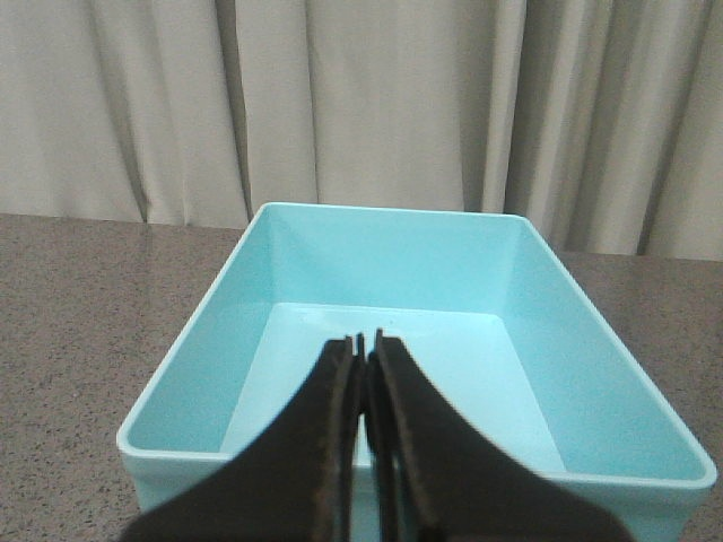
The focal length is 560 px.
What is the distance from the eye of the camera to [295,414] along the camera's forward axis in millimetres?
82

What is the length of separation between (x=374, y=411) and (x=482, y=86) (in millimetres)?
560

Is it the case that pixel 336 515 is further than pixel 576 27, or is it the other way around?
pixel 576 27

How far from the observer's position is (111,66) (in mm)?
635

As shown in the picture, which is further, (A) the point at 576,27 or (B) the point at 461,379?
(A) the point at 576,27

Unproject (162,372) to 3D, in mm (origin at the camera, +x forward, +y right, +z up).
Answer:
(262, -94, -58)

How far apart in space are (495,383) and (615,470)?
142 mm

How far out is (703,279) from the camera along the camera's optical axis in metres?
0.64

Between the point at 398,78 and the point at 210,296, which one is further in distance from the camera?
the point at 398,78

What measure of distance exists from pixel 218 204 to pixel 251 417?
0.35 m

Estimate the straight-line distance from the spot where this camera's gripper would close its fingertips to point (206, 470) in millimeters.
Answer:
129

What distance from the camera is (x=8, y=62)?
630 mm

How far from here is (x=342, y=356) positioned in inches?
4.13

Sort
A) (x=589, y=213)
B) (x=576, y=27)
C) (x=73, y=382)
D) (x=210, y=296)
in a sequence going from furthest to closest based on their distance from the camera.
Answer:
(x=589, y=213) > (x=576, y=27) > (x=73, y=382) > (x=210, y=296)

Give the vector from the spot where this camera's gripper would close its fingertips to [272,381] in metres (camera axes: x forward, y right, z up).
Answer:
(0.306, -0.067, -0.067)

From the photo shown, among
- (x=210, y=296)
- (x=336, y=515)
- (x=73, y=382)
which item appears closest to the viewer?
(x=336, y=515)

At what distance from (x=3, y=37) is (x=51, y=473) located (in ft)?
1.67

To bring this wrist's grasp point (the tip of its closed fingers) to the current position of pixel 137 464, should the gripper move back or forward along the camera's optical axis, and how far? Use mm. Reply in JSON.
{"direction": "forward", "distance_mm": 102}

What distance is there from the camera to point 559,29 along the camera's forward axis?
1.907ft

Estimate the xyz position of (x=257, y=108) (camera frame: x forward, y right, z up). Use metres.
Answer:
(0.617, -0.116, 0.154)

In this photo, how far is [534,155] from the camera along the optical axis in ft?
2.10

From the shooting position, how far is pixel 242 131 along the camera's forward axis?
652mm

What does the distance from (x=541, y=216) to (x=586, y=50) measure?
184 millimetres

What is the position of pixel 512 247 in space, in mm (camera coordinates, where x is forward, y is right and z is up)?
(498, 134, 1)

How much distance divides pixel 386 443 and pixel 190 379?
0.23 m

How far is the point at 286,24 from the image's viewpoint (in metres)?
0.58

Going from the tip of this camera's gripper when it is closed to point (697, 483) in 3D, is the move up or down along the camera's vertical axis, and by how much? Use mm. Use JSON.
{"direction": "down", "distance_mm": 57}
